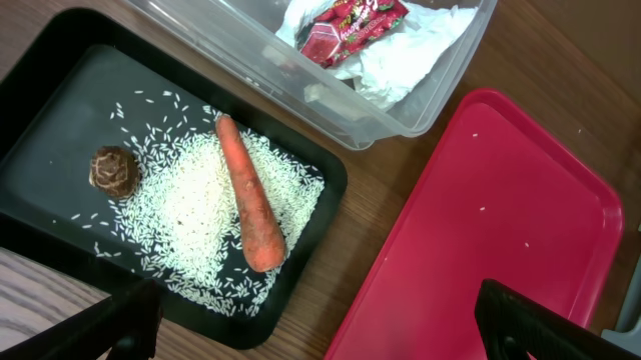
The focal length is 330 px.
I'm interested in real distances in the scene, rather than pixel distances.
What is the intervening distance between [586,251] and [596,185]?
90mm

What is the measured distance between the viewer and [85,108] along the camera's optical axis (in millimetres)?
279

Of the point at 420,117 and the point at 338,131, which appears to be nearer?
the point at 420,117

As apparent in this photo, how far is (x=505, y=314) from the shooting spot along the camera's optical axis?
8.0cm

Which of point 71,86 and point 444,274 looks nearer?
point 71,86

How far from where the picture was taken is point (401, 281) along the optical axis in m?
0.353

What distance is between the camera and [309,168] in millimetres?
331

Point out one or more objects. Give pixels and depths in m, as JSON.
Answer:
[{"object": "carrot", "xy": [251, 201], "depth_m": 0.284}, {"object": "black tray", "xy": [60, 111], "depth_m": 0.274}, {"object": "rice", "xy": [191, 214], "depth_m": 0.296}, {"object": "tissue", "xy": [401, 60], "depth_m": 0.306}]

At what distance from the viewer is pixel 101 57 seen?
0.284 m

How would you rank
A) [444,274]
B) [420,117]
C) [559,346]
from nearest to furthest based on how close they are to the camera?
[559,346], [420,117], [444,274]

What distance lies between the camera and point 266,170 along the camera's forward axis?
1.042 ft

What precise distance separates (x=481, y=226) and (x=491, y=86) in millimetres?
177

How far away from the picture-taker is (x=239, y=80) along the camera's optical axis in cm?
31.4

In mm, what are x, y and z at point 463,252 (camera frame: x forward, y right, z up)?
(377, 166, -83)

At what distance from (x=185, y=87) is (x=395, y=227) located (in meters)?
0.252

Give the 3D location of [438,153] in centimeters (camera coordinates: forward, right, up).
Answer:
(37.4, 13.5, 3.2)

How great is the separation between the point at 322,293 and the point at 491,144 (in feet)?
0.889

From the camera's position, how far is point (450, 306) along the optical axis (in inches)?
14.49
